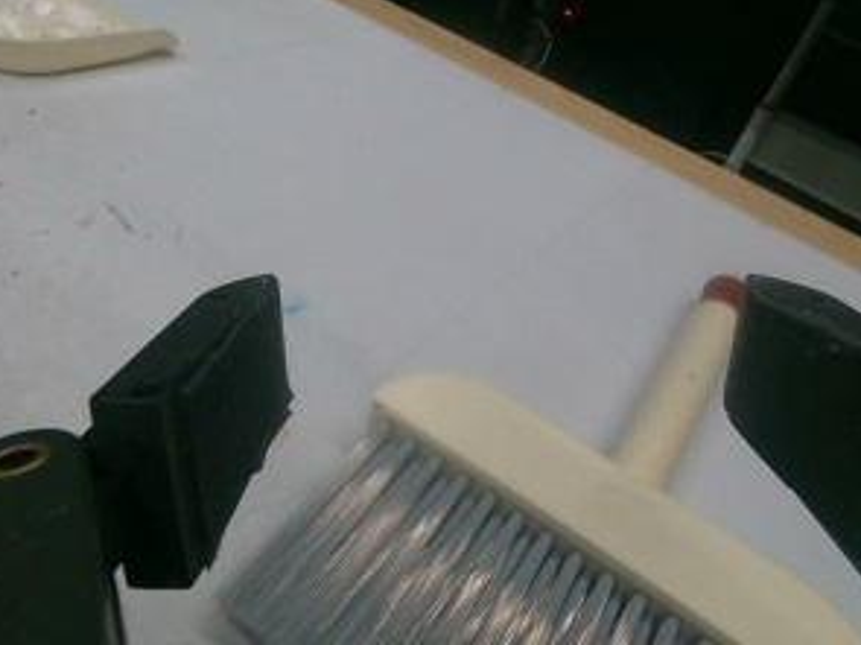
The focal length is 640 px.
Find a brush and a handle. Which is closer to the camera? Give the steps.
Brush: pixel (483, 535), depth ~ 18.1 cm
Handle: pixel (646, 456), depth ~ 21.4 cm
Comparison: 18.1 < 21.4
Closer: brush
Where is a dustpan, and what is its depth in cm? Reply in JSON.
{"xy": [68, 33], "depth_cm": 33.8}
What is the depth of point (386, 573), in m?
0.173
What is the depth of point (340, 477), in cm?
18.2
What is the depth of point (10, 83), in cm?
31.9
